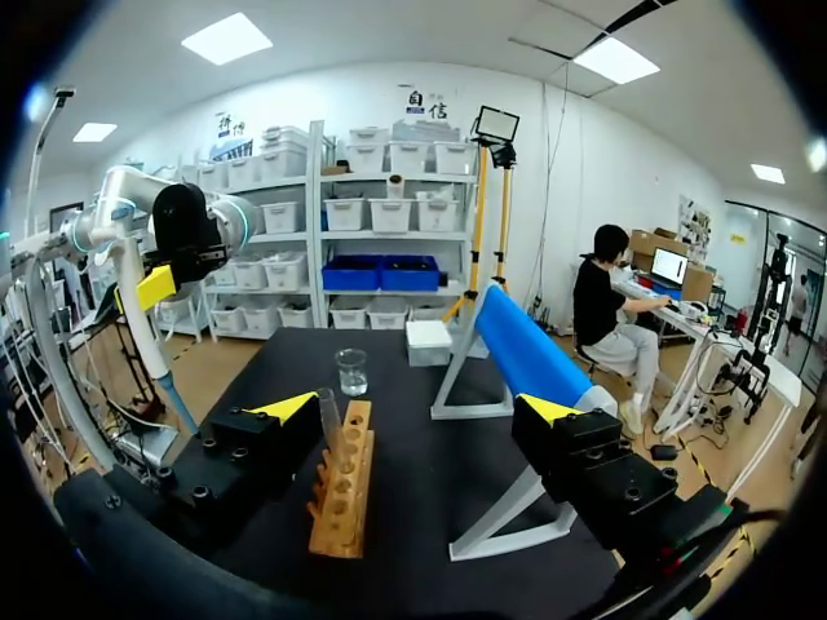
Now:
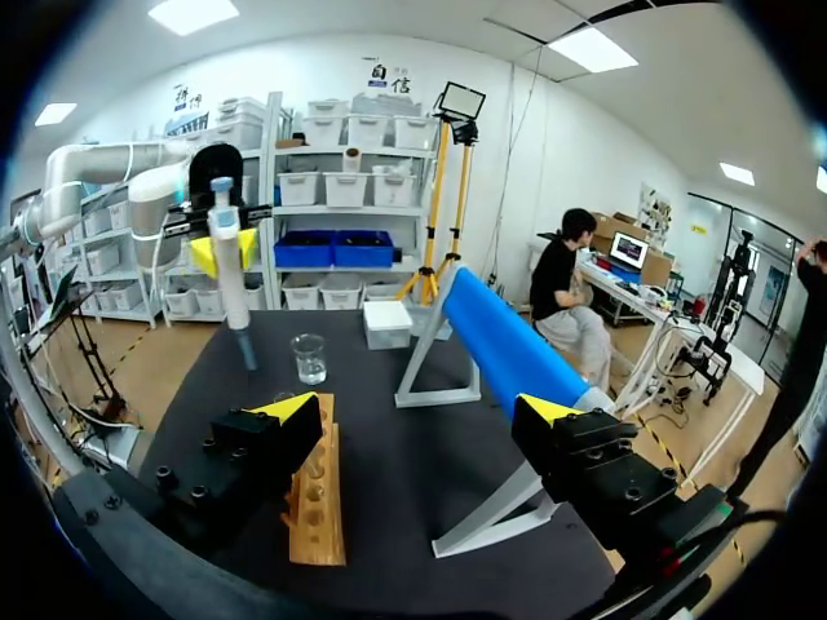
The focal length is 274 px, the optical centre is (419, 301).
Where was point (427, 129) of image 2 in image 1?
[466, 154]
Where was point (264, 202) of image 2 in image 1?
[311, 226]
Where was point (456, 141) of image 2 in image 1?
[496, 165]
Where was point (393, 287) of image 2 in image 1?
[439, 310]
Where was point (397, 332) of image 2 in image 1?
[437, 350]
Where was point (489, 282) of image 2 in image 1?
[533, 305]
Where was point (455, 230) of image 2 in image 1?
[499, 254]
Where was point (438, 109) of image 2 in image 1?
[475, 133]
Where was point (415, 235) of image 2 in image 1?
[460, 260]
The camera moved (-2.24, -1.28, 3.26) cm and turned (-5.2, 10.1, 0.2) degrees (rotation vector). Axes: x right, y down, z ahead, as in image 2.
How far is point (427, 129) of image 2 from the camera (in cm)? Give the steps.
Same point in image 1: (466, 154)
Lens distortion: too large to triangulate
Depth: about 158.1 cm
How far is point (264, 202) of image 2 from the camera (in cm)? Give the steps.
Same point in image 1: (311, 226)
Lens distortion: too large to triangulate
Depth: about 155.5 cm
